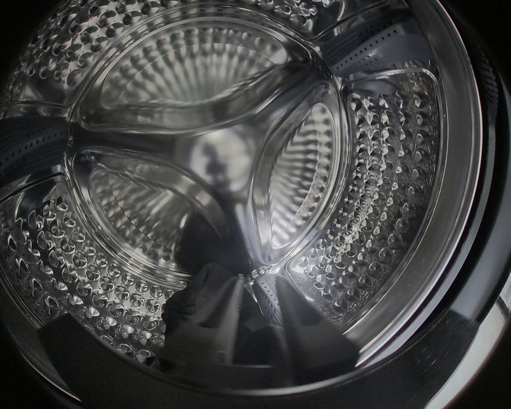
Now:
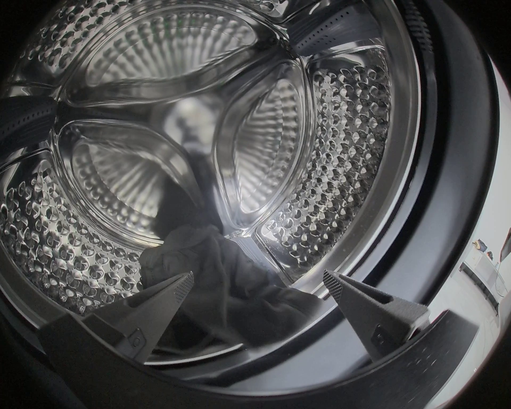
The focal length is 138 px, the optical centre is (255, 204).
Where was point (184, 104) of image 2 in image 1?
[213, 136]
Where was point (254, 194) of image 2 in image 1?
[285, 227]
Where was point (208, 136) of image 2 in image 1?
[241, 172]
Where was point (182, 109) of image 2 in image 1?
[211, 142]
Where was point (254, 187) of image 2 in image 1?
[286, 222]
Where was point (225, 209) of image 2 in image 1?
[255, 246]
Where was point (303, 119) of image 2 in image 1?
[338, 146]
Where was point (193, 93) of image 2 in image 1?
[222, 124]
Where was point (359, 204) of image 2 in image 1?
[401, 247]
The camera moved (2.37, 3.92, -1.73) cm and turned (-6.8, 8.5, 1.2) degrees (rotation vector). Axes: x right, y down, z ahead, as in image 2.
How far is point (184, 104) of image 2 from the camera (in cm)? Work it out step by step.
Same point in image 1: (213, 136)
Lens distortion: too large to triangulate
Depth by eye ~ 15.8 cm
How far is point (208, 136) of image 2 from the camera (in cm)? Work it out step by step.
Same point in image 1: (241, 172)
Lens distortion: too large to triangulate
Depth by eye ~ 19.7 cm
